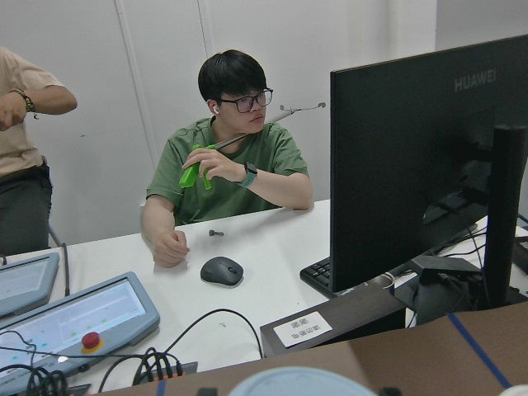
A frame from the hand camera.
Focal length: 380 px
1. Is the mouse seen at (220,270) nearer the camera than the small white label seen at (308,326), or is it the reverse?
The small white label is in front.
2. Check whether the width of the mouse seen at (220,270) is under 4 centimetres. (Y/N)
N
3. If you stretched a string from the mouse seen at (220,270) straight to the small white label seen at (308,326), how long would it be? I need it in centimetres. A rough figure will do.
Straight line: 31 centimetres.
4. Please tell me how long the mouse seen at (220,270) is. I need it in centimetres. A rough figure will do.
Roughly 10 centimetres.
